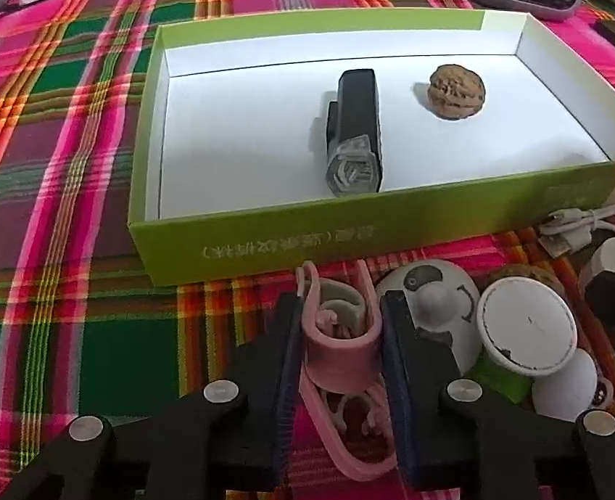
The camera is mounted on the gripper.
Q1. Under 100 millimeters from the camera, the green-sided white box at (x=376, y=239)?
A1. Nope.

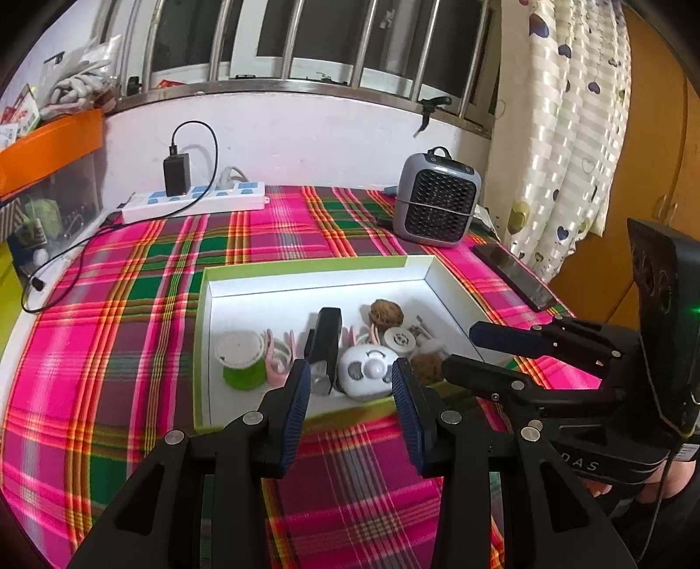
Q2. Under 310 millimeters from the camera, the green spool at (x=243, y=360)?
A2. Yep.

